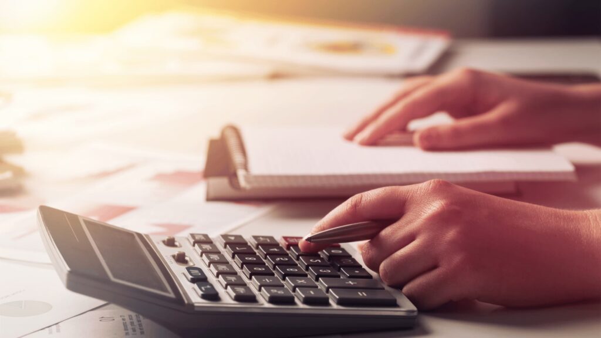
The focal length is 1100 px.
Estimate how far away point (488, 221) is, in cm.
49.4
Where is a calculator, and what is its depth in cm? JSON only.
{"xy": [224, 281], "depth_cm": 47.5}
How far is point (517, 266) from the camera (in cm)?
48.7
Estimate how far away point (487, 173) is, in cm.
62.2
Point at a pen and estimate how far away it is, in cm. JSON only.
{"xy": [349, 233], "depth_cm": 50.2}
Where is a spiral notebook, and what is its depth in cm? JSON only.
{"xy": [358, 165], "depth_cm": 63.7}
